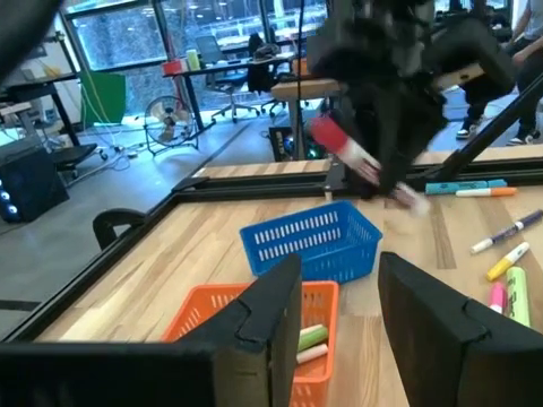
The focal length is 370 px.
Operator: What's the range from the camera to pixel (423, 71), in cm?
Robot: Estimated at 25.7 centimetres.
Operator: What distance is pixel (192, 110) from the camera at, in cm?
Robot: It's about 477.1 centimetres away.
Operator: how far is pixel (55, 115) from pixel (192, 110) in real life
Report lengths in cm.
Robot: Somewhere around 155.8 centimetres.
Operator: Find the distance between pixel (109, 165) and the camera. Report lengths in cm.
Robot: Somewhere near 427.9 centimetres.
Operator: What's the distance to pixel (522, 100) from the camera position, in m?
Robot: Roughly 0.494 metres.
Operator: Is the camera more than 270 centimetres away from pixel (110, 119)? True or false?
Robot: True.
